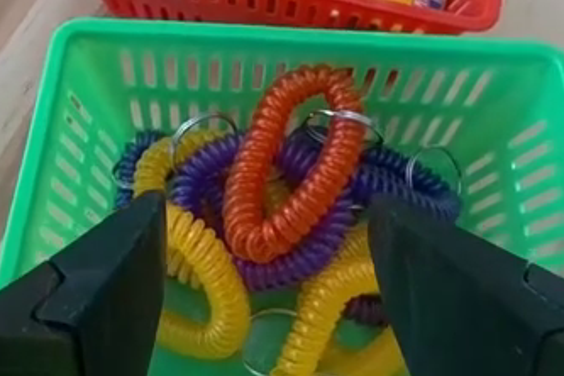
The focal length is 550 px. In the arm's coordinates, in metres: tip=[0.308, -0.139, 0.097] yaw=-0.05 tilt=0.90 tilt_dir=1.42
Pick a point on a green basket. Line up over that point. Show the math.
Green basket: pixel (551, 183)
Where the gripper would land: (233, 283)
Error right in the image ~ 0.089 m
Error up in the image ~ 0.024 m
Image right, in the arm's axes = (cos(yaw), sin(yaw)) = (cos(-0.05), sin(-0.05)) = (0.999, -0.050)
Image up, in the arm's axes = (-sin(yaw), cos(yaw)) = (0.050, 0.999)
Move = error right * image right + error up * image up = 0.089 * (0.999, -0.050) + 0.024 * (0.050, 0.999) = (0.090, 0.020) m
Target = tip + move = (0.308, -0.139) + (0.090, 0.020) = (0.398, -0.119) m
Distance to move = sqrt(0.090**2 + 0.020**2) = 0.092 m
Already lined up (within 0.02 m)? 0.092 >= 0.02, so no
